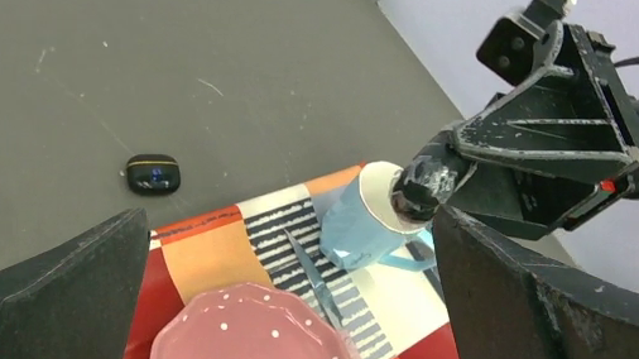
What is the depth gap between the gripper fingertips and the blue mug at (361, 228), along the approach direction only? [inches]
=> Around 6.8 inches.
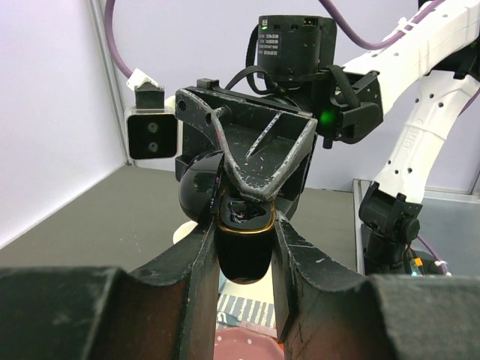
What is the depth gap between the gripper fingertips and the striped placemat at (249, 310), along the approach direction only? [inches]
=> Around 2.3 inches.
